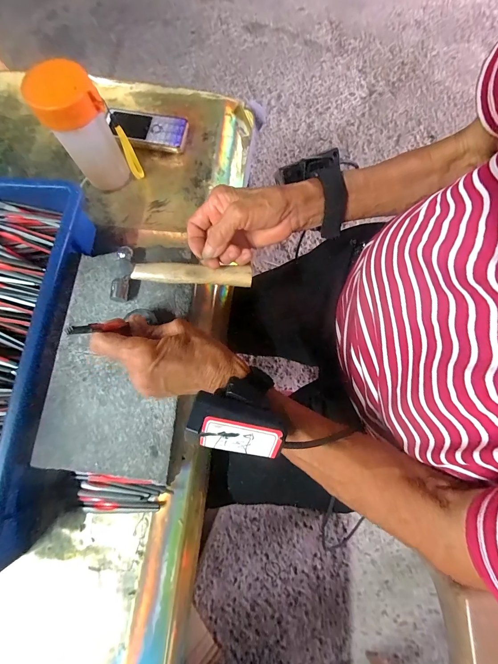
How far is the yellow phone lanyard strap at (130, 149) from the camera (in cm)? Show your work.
Edges: (116, 125), (141, 179)
True span across the view ≈ 8.0 cm
Span in the image = √((141 − 116)² + (179 − 125)²) = 60 px
Focal length ≈ 300 px
Distance = focal length × true span ÷ span in the image = 300 × 8.0 ÷ 60 = 40.0 cm
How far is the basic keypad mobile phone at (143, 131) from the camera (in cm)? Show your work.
Edges: (108, 122), (187, 133)
True span across the view ≈ 12.0 cm
Span in the image = √((187 − 108)² + (133 − 122)²) = 80 px
Distance = focal length × true span ÷ span in the image = 300 × 12.0 ÷ 80 = 45.0 cm
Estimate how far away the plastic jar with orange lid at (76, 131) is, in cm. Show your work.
Edges: (40, 62), (123, 187)
True span across the view ≈ 18.8 cm
Span in the image = √((123 − 40)² + (187 − 62)²) = 150 px
Distance = focal length × true span ÷ span in the image = 300 × 18.8 ÷ 150 = 37.6 cm
